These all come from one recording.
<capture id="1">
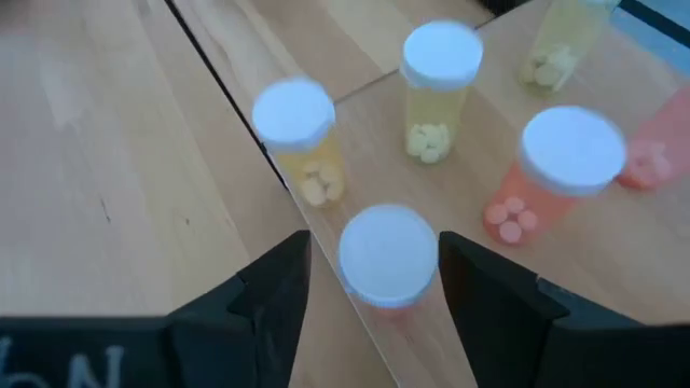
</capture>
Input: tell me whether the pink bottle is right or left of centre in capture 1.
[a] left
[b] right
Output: [b] right
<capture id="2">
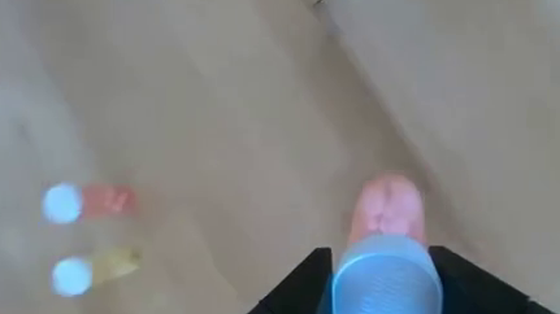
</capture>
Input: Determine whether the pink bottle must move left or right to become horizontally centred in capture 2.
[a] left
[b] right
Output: [b] right
